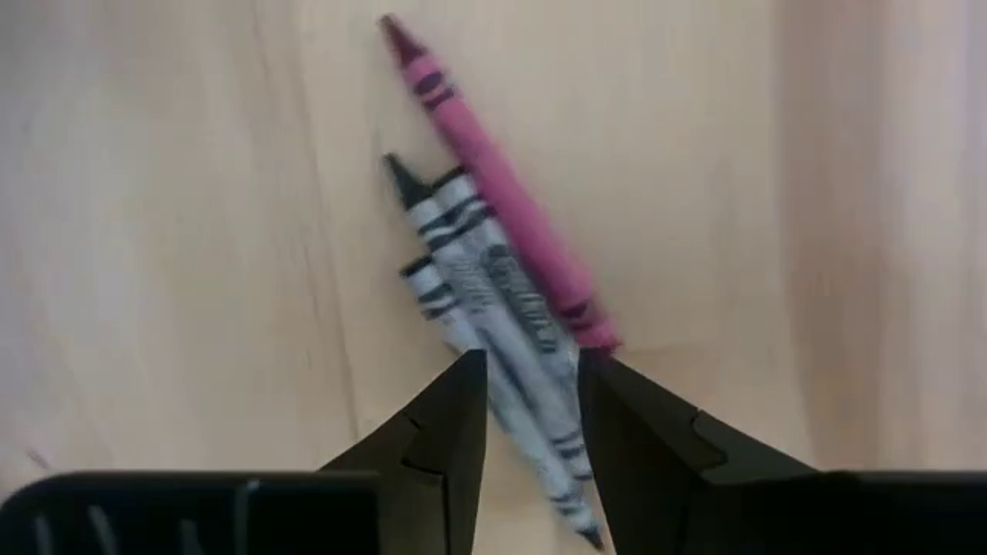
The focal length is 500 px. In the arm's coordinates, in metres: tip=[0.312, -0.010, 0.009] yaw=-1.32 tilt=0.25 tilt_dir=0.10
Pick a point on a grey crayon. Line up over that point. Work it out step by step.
Grey crayon: at (474, 222)
Spot straight below the gripper: (535, 356)
Gap right in the picture ≈ -0.015 m
Gap up in the picture ≈ 0.032 m
Picture right, in the arm's axes = (cos(yaw), sin(yaw)) = (cos(-1.32), sin(-1.32)) = (0.248, -0.969)
Picture up, in the arm's axes = (-sin(yaw), cos(yaw)) = (0.969, 0.248)
Move = gap right * picture right + gap up * picture up = -0.015 * (0.248, -0.969) + 0.032 * (0.969, 0.248) = (0.027, 0.022) m
New position = tip + move = (0.312, -0.010) + (0.027, 0.022) = (0.339, 0.012) m
Distance to move = sqrt(0.027^2 + 0.022^2) = 0.035 m
Lined up before the move (within 0.02 m)? 0.035 >= 0.02, so no
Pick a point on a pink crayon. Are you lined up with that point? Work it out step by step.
Pink crayon: at (552, 267)
Spot straight below the gripper: (535, 356)
Gap right in the picture ≈ 0.003 m
Gap up in the picture ≈ 0.021 m
Picture right, in the arm's axes = (cos(yaw), sin(yaw)) = (cos(-1.32), sin(-1.32)) = (0.248, -0.969)
Picture up, in the arm's axes = (-sin(yaw), cos(yaw)) = (0.969, 0.248)
Move = gap right * picture right + gap up * picture up = 0.003 * (0.248, -0.969) + 0.021 * (0.969, 0.248) = (0.021, 0.002) m
New position = tip + move = (0.312, -0.010) + (0.021, 0.002) = (0.333, -0.008) m
Distance to move = sqrt(0.021^2 + 0.002^2) = 0.021 m
Lined up (within 0.02 m)? 0.021 >= 0.02, so no
